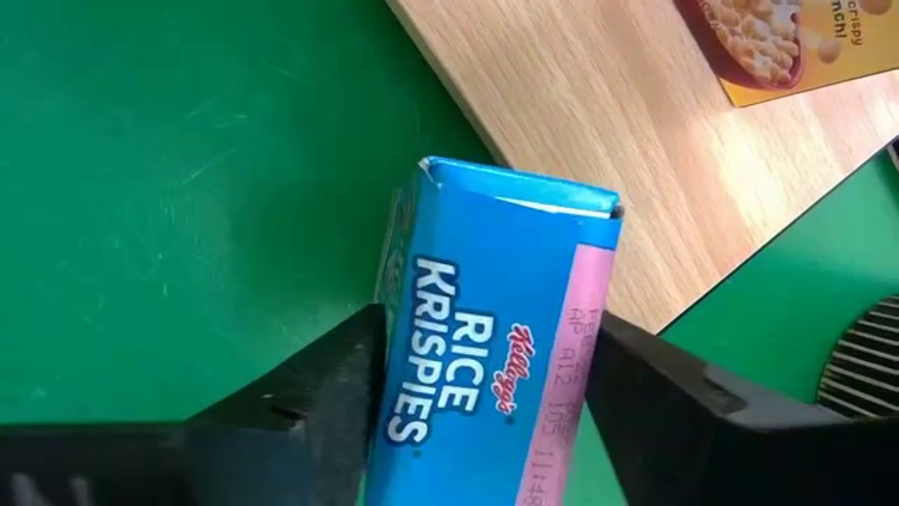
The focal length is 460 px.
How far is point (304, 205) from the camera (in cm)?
19.3
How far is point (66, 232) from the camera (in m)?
0.18
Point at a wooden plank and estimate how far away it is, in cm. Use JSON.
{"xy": [579, 78], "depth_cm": 16.2}
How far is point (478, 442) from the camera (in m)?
0.08
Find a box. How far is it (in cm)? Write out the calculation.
Location: (500, 243)
Edges: (389, 327), (588, 366)
Size in the image = √((588 - 389)² + (366 - 327)²) = 203 px
Real size ≈ 3.8 cm
Distance = focal length × real size / size in the image = 460 × 3.8 / 203 = 8.6 cm
